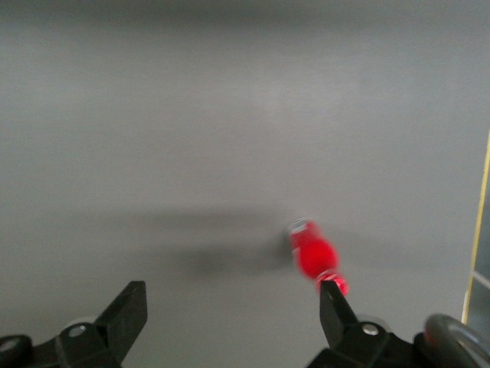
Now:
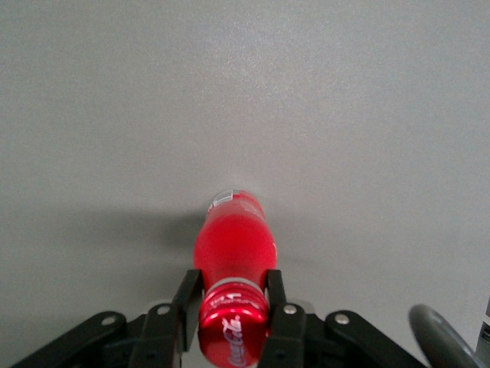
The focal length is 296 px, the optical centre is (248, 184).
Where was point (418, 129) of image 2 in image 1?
[409, 175]
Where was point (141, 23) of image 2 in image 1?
[242, 133]
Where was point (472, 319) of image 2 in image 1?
[457, 290]
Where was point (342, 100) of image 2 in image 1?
[360, 163]
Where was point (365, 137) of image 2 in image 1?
[376, 183]
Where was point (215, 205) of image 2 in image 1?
[293, 233]
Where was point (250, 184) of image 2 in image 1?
[308, 217]
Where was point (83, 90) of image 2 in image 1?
[212, 173]
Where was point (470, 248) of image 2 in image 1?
[451, 245]
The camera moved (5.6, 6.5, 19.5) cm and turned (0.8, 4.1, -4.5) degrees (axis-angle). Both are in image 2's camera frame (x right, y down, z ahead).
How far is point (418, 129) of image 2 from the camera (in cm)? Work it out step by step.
Same point in image 1: (409, 175)
Lens distortion: small
Corrected for the turn = (409, 175) rotated by (-0.8, -4.1, 4.5) degrees = (383, 191)
Shift in y = 191 - 129 = 62 px
Pixels from centre = 191 - 184 = 7 px
Depth = (focal length * move down - pixels from centre * move ahead) / shift = (296 * 6.5 - 7 * 19.5) / 62 = (1924 - 136.5) / 62 = 1787.5 / 62 = 28.8 cm
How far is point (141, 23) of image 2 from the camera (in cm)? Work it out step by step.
Same point in image 1: (242, 133)
Lens distortion: small
Corrected for the turn = (242, 133) rotated by (-0.8, -4.1, 4.5) degrees = (225, 136)
Shift in y = 136 - 23 = 113 px
Pixels from centre = 136 - 184 = -48 px
Depth = (focal length * move down - pixels from centre * move ahead) / shift = (296 * 6.5 - (-48) * 19.5) / 113 = (1924 - (-936)) / 113 = 2860 / 113 = 25.3 cm
